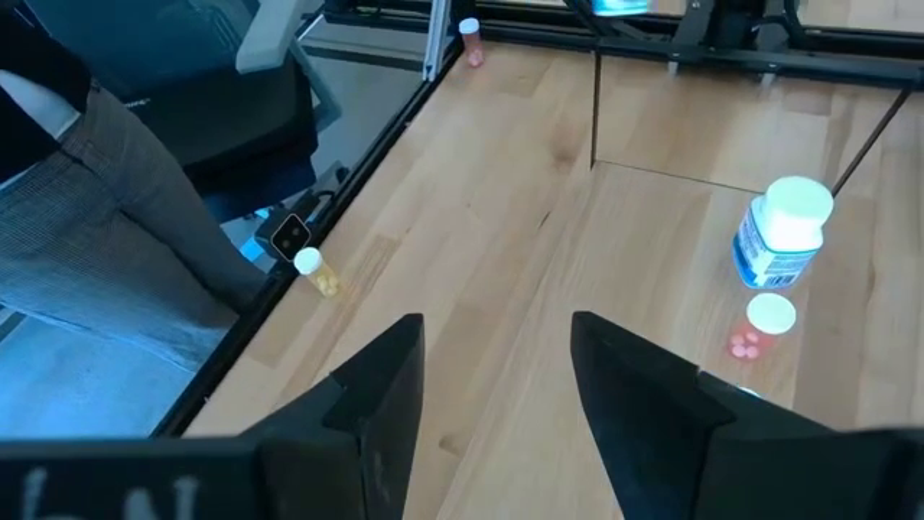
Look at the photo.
What distance is the small pink bottle at [768, 322] from the robot's fingertips? Answer in mm.

266

How far left/right must the TCP travel to sit in line with the white blue-labelled bottle at [777, 240]? Answer in mm.

right: 212

After going 99 mm forward, am I still short of the white blue-labelled bottle at [777, 240]?

Yes.

